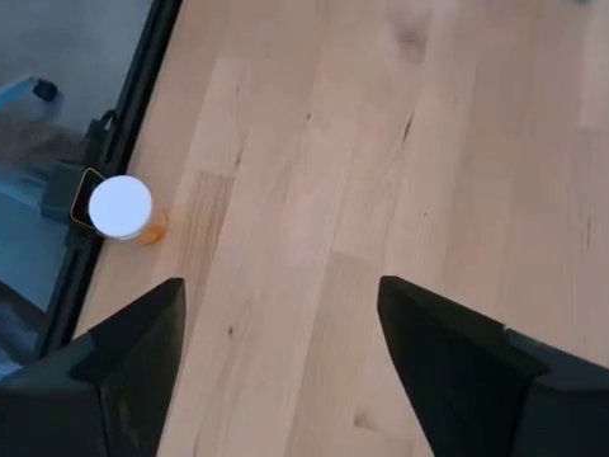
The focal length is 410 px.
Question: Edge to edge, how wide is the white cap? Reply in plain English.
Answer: The width of the white cap is 4.5 centimetres.

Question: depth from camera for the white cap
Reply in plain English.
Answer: The white cap sits 29.3 centimetres from the camera.

